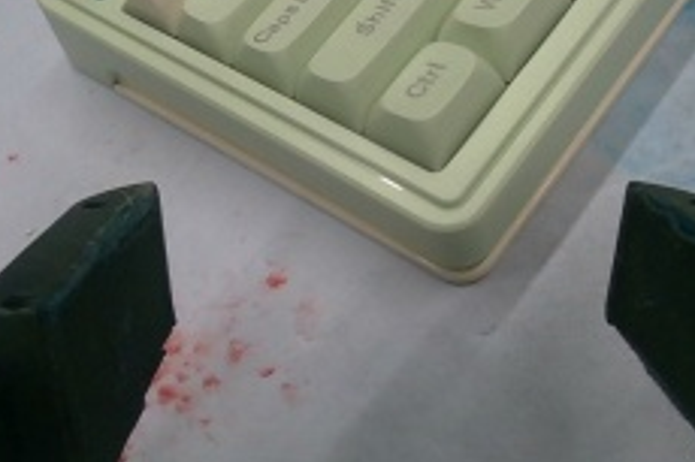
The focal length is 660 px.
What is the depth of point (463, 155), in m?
0.119
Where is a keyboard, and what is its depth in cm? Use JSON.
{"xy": [394, 49], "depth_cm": 12.7}
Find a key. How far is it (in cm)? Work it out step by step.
Location: (439, 98)
Edge pixels: (397, 153), (471, 54)
Apparent span = √((471 - 397)² + (153 - 54)²) = 124 px
Physical span ≈ 2.2 cm
Distance from the camera = focal length × physical span / apparent span = 660 × 2.2 / 124 = 11.7 cm
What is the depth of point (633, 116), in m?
0.137
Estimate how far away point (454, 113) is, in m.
0.118
